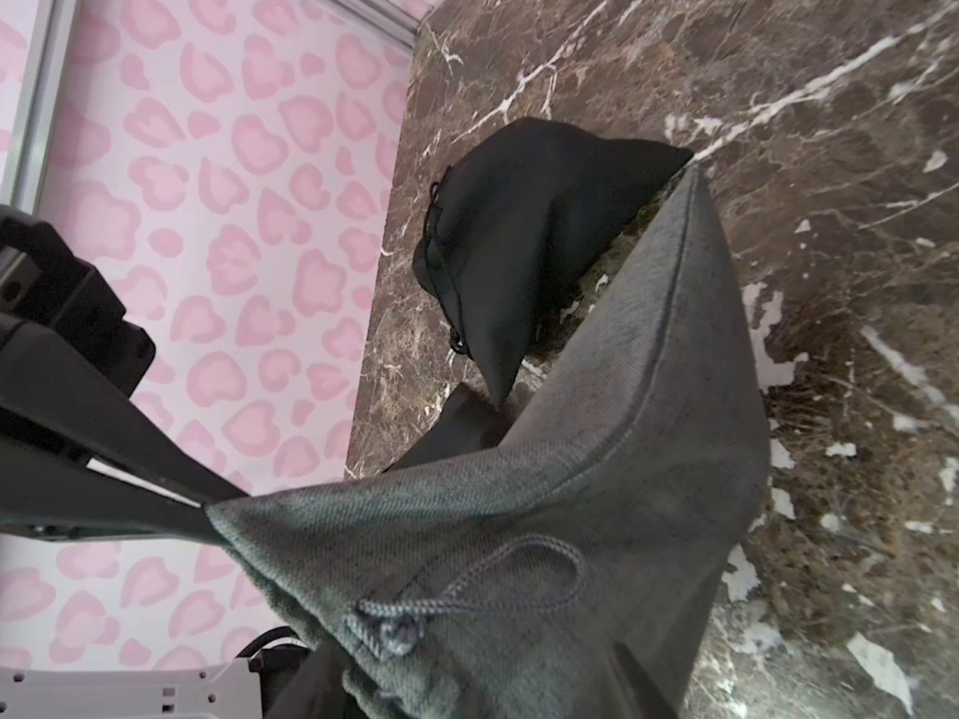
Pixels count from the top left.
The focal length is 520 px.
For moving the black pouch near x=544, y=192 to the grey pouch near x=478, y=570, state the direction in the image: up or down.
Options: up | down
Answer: down
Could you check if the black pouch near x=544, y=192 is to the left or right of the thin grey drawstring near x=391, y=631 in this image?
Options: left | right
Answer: right
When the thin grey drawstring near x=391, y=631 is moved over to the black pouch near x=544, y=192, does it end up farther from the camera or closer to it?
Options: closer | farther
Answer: farther
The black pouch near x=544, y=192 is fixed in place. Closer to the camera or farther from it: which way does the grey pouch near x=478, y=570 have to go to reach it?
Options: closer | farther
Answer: farther
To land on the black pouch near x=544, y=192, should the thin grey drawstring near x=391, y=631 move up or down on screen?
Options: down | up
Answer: up
